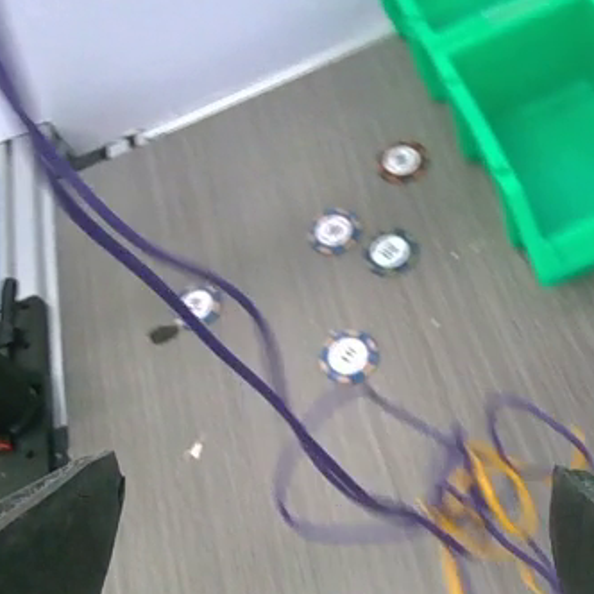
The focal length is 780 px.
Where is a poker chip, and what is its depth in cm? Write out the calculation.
Pixel: (349, 355)
Opposite edges: (319, 357), (378, 357)
Size in the image = 378 - 319 = 59 px
Actual size ≈ 4.2 cm
Distance from the camera = focal length · actual size / size in the image = 780 · 4.2 / 59 = 55.5 cm
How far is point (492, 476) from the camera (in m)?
0.474
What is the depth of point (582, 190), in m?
0.541
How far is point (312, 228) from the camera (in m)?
0.601
